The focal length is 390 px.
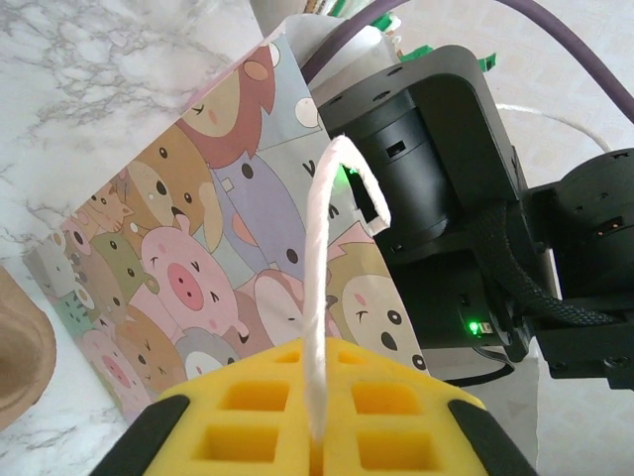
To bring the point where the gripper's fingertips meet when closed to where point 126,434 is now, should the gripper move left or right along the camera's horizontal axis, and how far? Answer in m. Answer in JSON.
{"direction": "left", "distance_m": 0.027}

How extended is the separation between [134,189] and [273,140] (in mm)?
87

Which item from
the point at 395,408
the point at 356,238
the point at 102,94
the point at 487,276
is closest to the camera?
the point at 395,408

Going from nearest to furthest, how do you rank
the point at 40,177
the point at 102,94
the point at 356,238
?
the point at 356,238
the point at 40,177
the point at 102,94

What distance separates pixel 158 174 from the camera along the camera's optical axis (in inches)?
6.48

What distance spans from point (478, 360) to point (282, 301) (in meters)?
0.129

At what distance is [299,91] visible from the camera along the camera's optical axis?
11.9 centimetres

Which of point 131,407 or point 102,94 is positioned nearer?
point 131,407

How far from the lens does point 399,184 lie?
0.432 feet

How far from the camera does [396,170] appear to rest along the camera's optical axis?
129mm

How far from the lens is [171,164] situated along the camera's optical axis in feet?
0.518

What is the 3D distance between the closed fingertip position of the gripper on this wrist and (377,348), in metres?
0.046

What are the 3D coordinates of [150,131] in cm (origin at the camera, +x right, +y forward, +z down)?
(-16.9, 39.3, -10.7)

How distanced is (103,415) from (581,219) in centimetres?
33.1

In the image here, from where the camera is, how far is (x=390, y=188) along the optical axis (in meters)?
0.132

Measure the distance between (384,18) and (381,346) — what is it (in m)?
0.358

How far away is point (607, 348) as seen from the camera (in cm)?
11.8

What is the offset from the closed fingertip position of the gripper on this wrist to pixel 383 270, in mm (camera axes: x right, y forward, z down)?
(20, 27, -19)

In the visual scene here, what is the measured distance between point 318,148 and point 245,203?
0.129ft

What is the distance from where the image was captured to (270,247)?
146mm

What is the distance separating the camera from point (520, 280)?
129 millimetres

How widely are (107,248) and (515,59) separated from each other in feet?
1.786

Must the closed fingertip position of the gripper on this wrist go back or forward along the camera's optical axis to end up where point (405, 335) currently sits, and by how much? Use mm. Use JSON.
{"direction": "forward", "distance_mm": 32}

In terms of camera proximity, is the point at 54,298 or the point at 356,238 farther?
the point at 54,298

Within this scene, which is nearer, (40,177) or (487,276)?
(487,276)

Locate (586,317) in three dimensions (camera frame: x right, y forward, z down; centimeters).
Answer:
(8.4, 11.8, 2.5)

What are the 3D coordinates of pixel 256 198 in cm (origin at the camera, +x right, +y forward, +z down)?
(-2.2, 14.1, -1.4)
